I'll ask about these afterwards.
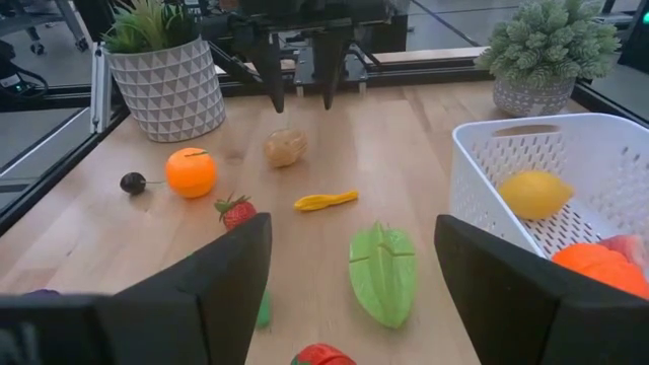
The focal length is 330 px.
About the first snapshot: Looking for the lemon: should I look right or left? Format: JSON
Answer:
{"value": "right"}
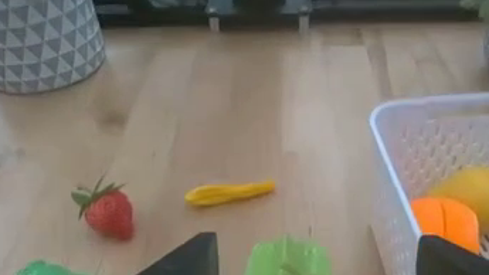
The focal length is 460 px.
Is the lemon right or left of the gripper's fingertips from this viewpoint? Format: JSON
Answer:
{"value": "right"}
